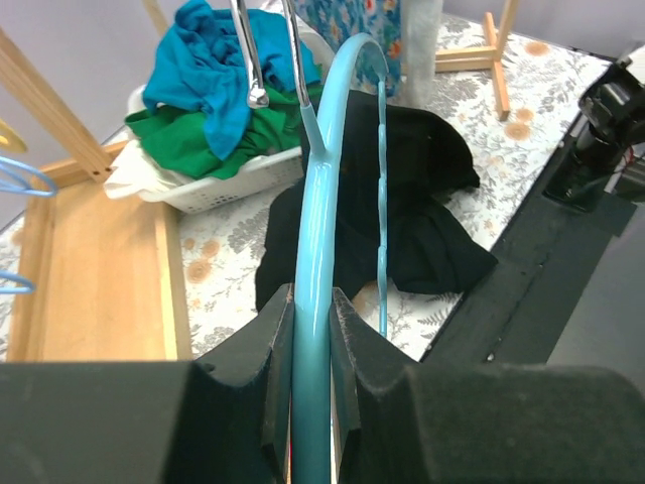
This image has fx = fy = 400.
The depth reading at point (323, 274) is 5 inches.
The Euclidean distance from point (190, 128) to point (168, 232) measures 6 inches.
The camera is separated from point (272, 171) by 24 inches.
